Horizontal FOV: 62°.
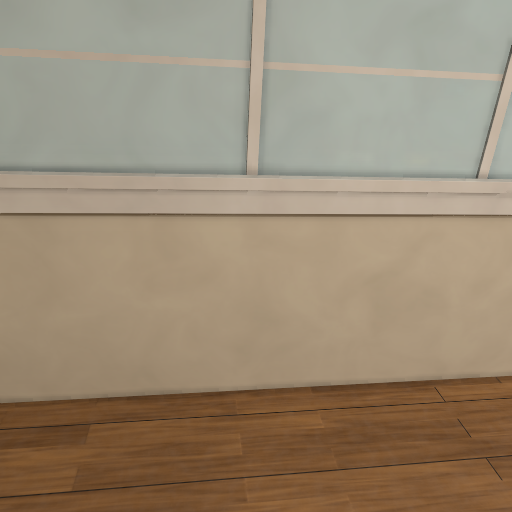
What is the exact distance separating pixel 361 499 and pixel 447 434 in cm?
57.9

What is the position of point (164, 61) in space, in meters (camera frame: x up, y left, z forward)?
(0.684, 0.322, 1.493)

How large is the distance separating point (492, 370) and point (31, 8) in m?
2.64

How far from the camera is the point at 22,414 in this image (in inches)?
76.13

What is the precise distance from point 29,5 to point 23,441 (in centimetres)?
167.3

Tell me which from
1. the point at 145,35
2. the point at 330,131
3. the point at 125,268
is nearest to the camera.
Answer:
the point at 145,35

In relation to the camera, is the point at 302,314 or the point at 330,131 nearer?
the point at 330,131

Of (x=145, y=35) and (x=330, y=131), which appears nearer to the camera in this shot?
(x=145, y=35)

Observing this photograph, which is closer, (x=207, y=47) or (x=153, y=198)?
(x=207, y=47)

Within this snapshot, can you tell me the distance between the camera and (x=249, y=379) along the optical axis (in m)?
2.12

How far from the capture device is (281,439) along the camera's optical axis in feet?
6.16

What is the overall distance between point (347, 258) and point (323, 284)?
0.16 metres

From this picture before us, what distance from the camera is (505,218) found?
191.5cm

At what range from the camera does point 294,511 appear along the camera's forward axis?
62.20 inches

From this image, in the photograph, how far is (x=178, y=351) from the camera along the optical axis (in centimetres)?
199.2

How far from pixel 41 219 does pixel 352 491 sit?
5.292ft

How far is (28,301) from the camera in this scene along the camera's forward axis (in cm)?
178.6

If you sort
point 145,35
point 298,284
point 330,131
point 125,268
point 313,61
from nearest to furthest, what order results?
point 145,35, point 313,61, point 330,131, point 125,268, point 298,284

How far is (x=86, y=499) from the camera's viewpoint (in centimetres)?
158.3

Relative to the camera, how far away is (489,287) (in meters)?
2.07

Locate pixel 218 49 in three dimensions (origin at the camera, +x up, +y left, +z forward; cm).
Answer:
(72.9, 13.2, 149.9)

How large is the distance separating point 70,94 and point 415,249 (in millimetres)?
1539

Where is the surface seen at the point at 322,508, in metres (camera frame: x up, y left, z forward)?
(-0.949, -0.250, 1.596)
